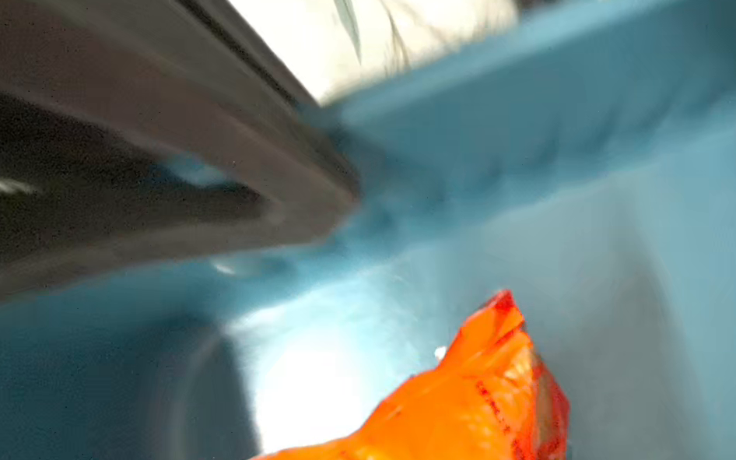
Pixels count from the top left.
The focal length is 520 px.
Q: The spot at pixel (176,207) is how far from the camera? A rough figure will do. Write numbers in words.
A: nine centimetres
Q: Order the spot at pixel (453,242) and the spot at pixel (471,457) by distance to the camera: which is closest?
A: the spot at pixel (471,457)
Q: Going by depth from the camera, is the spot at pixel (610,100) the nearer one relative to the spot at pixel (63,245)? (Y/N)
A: N
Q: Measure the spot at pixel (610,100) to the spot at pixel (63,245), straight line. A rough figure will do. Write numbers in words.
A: ten centimetres
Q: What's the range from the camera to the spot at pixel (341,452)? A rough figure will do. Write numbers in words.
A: eight centimetres
